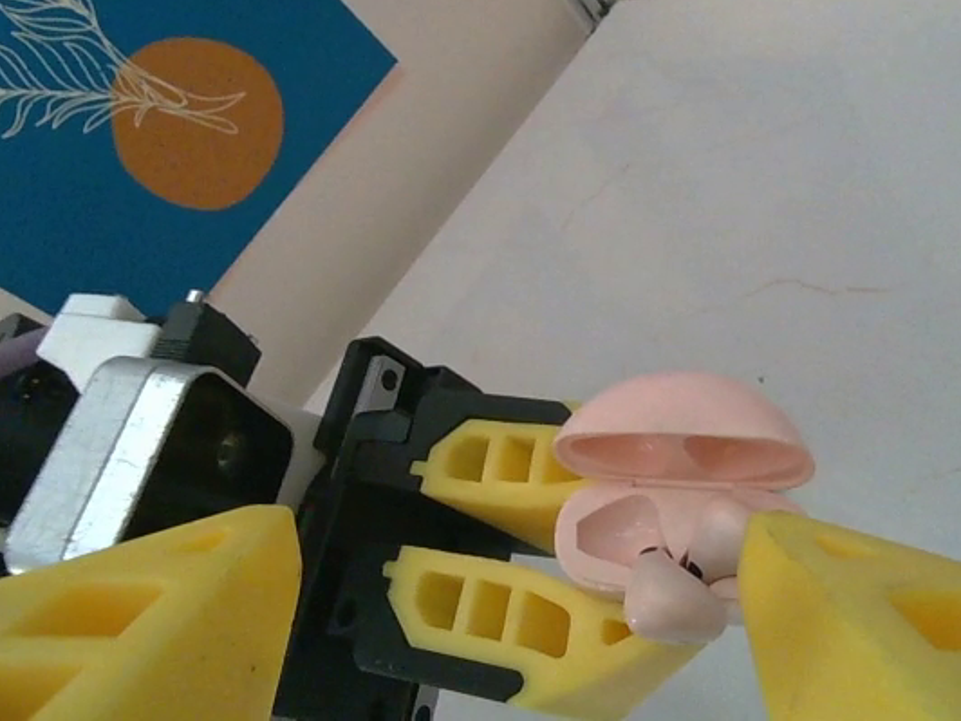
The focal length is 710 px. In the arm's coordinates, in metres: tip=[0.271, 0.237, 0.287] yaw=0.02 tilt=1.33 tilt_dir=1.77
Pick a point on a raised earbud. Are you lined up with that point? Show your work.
Raised earbud: at (676, 595)
Going straight down, the gripper lands at: (660, 630)
Offset right in the picture ≈ 0.004 m
Offset up in the picture ≈ 0.005 m
Picture right, in the arm's axes = (cos(yaw), sin(yaw)) = (cos(0.02), sin(0.02)) = (1.000, 0.020)
Picture up, in the arm's axes = (-sin(yaw), cos(yaw)) = (-0.020, 1.000)
Move = offset right × picture right + offset up × picture up = 0.004 × (1.000, 0.020) + 0.005 × (-0.020, 1.000) = (0.004, 0.005) m
New position = tip + move = (0.271, 0.237) + (0.004, 0.005) = (0.275, 0.242) m
Length of the move = √(0.004² + 0.005²) = 0.006 m
Lined up (within 0.02 m)? 0.006 < 0.02, so yes
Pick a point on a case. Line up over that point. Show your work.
Case: at (676, 505)
Going straight down, the gripper lands at: (660, 630)
Offset right in the picture ≈ 0.005 m
Offset up in the picture ≈ 0.023 m
Picture right, in the arm's axes = (cos(yaw), sin(yaw)) = (cos(0.02), sin(0.02)) = (1.000, 0.020)
Picture up, in the arm's axes = (-sin(yaw), cos(yaw)) = (-0.020, 1.000)
Move = offset right × picture right + offset up × picture up = 0.005 × (1.000, 0.020) + 0.023 × (-0.020, 1.000) = (0.005, 0.023) m
New position = tip + move = (0.271, 0.237) + (0.005, 0.023) = (0.276, 0.260) m
Length of the move = √(0.005² + 0.023²) = 0.024 m
Lined up to begin with (within 0.02 m)? 0.024 ≥ 0.02, so no
